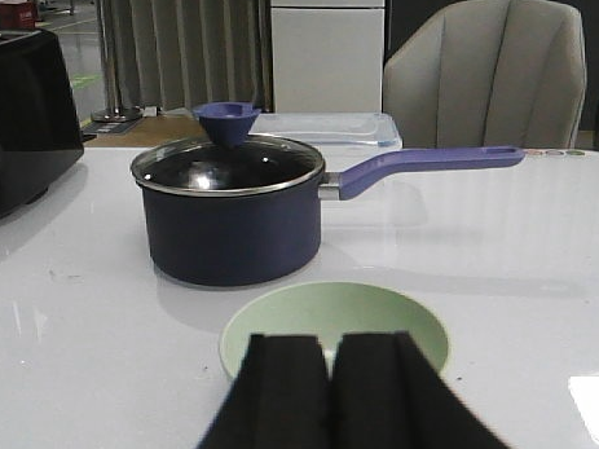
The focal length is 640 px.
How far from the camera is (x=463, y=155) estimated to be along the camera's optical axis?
0.576 m

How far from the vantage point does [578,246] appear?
622mm

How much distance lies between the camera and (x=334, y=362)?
11.0 cm

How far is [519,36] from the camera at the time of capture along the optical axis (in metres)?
1.495

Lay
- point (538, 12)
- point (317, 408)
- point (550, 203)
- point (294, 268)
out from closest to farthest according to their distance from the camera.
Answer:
point (317, 408), point (294, 268), point (550, 203), point (538, 12)

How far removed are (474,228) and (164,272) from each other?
31.8cm

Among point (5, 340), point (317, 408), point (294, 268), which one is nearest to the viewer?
point (317, 408)

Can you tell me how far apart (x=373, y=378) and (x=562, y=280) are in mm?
508

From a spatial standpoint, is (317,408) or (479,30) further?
(479,30)

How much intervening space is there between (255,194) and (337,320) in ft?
0.440

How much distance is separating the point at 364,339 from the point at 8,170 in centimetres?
64.8

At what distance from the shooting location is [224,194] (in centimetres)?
51.6

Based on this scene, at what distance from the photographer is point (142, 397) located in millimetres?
422

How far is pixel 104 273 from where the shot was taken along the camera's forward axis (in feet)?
1.908

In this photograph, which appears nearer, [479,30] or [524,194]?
[524,194]

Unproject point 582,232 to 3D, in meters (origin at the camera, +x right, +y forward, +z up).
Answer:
(0.293, 0.654, -0.008)

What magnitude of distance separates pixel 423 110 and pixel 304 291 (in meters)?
1.245

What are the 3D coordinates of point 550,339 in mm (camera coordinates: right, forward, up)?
(188, 477, -86)

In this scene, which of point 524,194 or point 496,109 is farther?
point 496,109

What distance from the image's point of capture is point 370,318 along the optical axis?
43.9 cm

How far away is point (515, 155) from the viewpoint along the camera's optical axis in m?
0.570

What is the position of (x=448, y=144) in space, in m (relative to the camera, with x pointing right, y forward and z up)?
(0.385, 1.634, 0.208)

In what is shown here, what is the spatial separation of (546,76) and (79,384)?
1.301m
